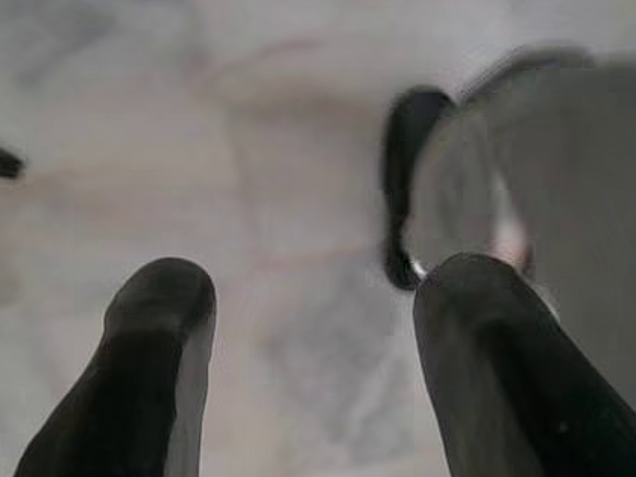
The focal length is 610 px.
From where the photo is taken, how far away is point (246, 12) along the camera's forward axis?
560 mm

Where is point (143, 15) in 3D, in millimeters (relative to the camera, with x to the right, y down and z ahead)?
(-162, -206, 560)

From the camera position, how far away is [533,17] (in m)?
0.558

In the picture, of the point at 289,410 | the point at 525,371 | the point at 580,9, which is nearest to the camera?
the point at 525,371

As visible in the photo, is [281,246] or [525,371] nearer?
[525,371]

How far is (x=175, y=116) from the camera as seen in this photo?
1.902ft

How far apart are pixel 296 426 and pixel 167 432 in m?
0.612

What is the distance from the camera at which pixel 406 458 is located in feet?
2.132

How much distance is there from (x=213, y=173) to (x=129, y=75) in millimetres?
122

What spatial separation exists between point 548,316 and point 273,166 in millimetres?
517

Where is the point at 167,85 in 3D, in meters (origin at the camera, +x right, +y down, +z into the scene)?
(-0.143, -0.144, 0.574)

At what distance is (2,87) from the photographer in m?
0.574

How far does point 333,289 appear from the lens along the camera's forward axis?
612 millimetres

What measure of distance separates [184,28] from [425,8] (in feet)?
0.719

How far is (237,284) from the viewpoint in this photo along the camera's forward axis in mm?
613

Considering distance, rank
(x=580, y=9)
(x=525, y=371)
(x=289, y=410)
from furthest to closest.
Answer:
(x=289, y=410) > (x=580, y=9) > (x=525, y=371)

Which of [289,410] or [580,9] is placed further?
[289,410]

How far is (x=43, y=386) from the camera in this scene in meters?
0.651

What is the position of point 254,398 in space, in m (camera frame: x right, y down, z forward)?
(-0.068, 0.172, 0.639)

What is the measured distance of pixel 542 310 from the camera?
0.083 m

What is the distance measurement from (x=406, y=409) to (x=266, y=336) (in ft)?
0.543

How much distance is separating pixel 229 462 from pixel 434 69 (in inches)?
18.04
